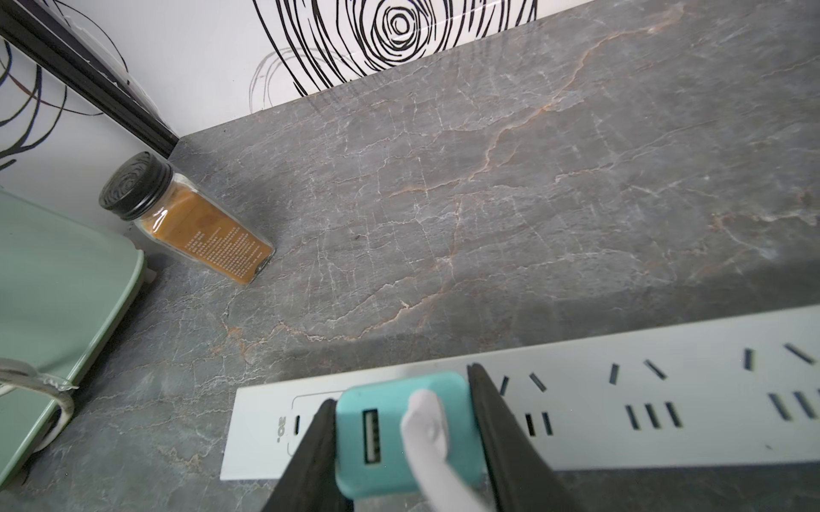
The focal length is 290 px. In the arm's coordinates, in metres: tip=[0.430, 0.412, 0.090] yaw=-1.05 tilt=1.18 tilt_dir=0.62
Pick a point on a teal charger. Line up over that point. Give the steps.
Teal charger: pixel (371, 408)
Where the gripper would land: (406, 419)
Offset right in the image ≈ -0.003 m
Offset up in the image ≈ -0.004 m
Image right, in the arm's axes = (cos(yaw), sin(yaw)) = (cos(-1.05), sin(-1.05)) = (0.498, -0.867)
Image up, in the arm's axes = (-sin(yaw), cos(yaw)) = (0.867, 0.498)
Move = offset right × image right + offset up × image up = -0.003 × (0.498, -0.867) + (-0.004) × (0.867, 0.498) = (-0.005, 0.001) m
Goal = tip + move = (0.430, 0.412) + (-0.005, 0.001) = (0.425, 0.413) m
Length of the move = √((-0.005)² + 0.001²) = 0.005 m
Lined up before moving (within 0.02 m)? 0.005 < 0.02, so yes
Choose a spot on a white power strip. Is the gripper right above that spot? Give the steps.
White power strip: pixel (704, 393)
Where the gripper would land: (406, 419)
Offset right in the image ≈ 0.104 m
Offset up in the image ≈ 0.009 m
Image right, in the arm's axes = (cos(yaw), sin(yaw)) = (cos(-1.05), sin(-1.05)) = (0.498, -0.867)
Image up, in the arm's axes = (-sin(yaw), cos(yaw)) = (0.867, 0.498)
Move = offset right × image right + offset up × image up = 0.104 × (0.498, -0.867) + 0.009 × (0.867, 0.498) = (0.060, -0.086) m
Goal = tip + move = (0.430, 0.412) + (0.060, -0.086) = (0.490, 0.326) m
Length of the move = √(0.060² + (-0.086)²) = 0.105 m
Lined up (within 0.02 m)? 0.105 ≥ 0.02, so no
